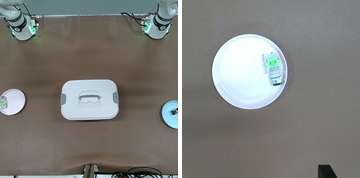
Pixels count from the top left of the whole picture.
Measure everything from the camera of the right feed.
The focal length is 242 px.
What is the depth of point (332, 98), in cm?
61.4
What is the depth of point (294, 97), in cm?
61.4
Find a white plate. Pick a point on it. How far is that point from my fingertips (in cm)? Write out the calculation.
Where the fingertips would meet: pixel (247, 170), depth ≈ 16.4 cm
White plate: pixel (237, 85), depth ≈ 60.8 cm
Forward = object depth - fingertip depth = 60.8 - 16.4 = 44.4 cm
Right of the fingertips ≈ -5.3 cm
Down from the fingertips ≈ -5.4 cm
Straight-line distance = √(forward² + right² + down²) = √(44.4² + (-5.3)² + (-5.4)²) = 45.0 cm
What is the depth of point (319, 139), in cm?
62.9
